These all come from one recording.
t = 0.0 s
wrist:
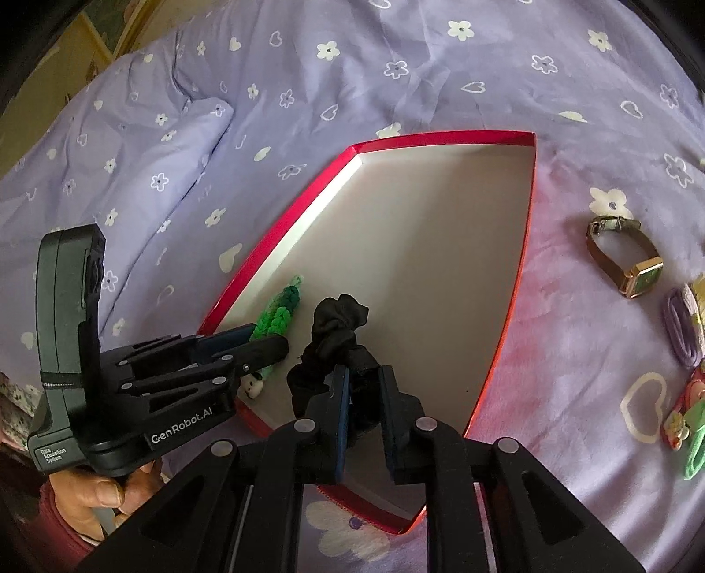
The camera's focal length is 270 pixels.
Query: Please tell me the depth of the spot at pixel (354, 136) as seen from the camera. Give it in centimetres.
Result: 33.4 centimetres
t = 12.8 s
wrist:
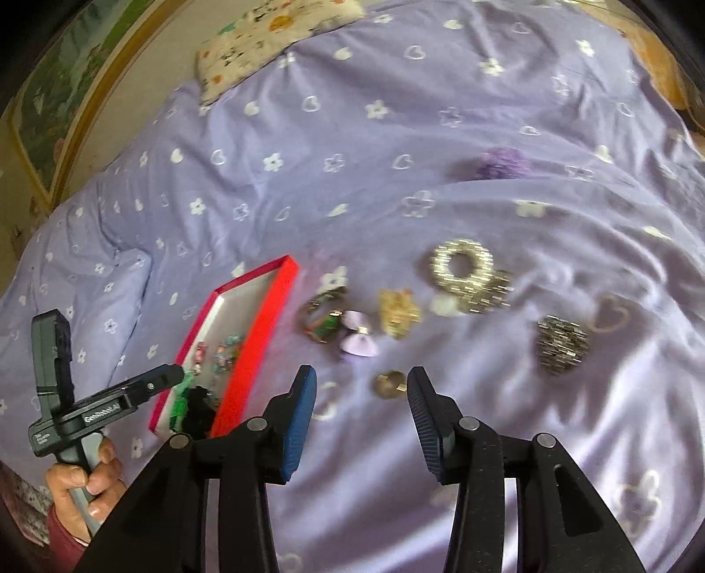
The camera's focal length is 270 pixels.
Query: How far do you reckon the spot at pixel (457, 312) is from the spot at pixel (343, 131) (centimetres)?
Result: 44.5 centimetres
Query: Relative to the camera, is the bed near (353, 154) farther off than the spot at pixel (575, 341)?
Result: Yes
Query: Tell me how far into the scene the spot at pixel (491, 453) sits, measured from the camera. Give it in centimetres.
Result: 6.2 centimetres
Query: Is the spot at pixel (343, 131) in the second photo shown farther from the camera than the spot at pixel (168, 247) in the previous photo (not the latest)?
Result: Yes
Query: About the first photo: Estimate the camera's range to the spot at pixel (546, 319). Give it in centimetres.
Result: 11.8 centimetres
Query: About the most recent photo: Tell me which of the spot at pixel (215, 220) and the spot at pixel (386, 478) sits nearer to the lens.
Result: The spot at pixel (386, 478)
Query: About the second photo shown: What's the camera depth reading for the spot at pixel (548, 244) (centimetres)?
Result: 19.7 centimetres
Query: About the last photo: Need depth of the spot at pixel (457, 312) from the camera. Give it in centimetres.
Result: 21.7 centimetres
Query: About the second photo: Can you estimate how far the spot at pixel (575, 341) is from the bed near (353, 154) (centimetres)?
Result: 48.4 centimetres
